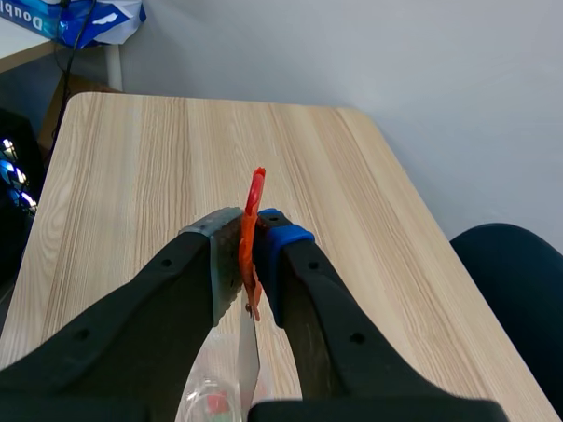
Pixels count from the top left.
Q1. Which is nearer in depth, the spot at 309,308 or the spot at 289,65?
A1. the spot at 309,308

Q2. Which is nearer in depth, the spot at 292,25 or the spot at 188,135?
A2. the spot at 188,135

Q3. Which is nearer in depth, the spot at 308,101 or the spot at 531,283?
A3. the spot at 531,283

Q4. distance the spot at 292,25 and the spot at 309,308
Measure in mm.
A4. 775mm

